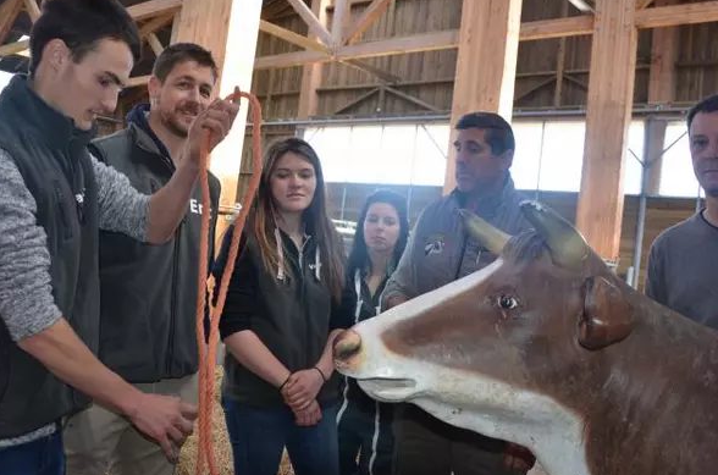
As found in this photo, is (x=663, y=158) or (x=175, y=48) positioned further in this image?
(x=663, y=158)

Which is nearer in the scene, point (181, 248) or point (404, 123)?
point (181, 248)

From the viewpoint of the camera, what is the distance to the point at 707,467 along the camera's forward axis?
1243mm

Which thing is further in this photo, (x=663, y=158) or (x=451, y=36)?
(x=663, y=158)

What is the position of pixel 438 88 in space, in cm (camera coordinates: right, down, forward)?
(181, -338, 1477)

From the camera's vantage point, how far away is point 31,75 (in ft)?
4.39

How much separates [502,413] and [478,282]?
0.28 metres

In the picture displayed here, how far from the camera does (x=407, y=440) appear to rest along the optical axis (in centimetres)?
202

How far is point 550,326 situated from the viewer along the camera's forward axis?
137 centimetres

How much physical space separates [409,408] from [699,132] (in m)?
1.20

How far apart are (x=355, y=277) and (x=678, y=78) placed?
11.1 meters

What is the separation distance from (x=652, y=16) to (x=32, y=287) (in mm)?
5448

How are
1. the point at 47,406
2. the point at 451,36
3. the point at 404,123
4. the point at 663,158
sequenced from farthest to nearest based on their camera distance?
the point at 404,123 > the point at 663,158 > the point at 451,36 > the point at 47,406

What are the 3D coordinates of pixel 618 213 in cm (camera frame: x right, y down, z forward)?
(189, -18, 479)

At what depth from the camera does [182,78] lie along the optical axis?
2050 millimetres

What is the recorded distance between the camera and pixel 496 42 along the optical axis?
3.50m

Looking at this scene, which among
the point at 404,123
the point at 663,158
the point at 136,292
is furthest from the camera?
the point at 404,123

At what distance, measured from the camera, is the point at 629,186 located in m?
11.5

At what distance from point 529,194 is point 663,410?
38.6 ft

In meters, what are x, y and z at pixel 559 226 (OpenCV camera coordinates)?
(0.42, -0.02, 1.37)

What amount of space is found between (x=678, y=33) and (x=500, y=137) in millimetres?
11563

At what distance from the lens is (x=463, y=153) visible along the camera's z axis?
7.37ft

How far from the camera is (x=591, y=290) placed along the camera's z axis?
1.29 m
